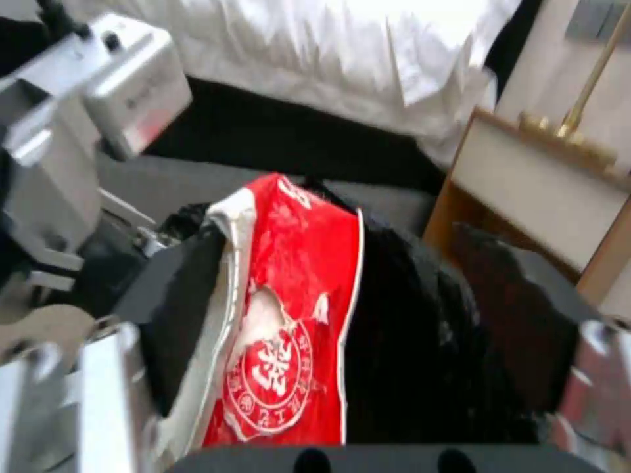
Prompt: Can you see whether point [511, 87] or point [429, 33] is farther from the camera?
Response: point [511, 87]

